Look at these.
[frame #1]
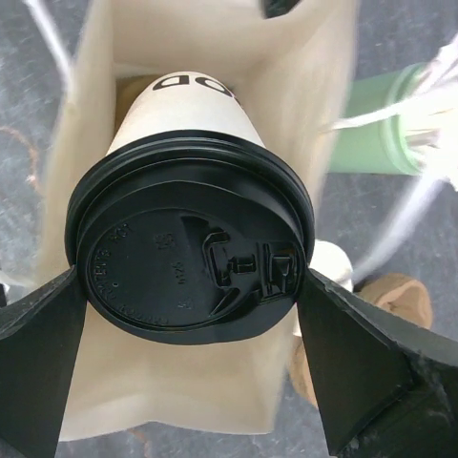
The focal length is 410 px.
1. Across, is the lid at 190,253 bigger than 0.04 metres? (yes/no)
yes
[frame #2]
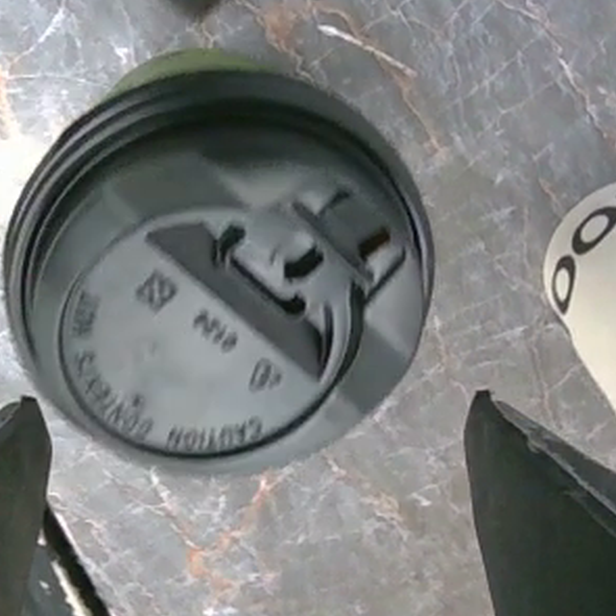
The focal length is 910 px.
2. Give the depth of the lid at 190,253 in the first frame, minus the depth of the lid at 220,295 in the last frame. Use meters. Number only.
-0.043
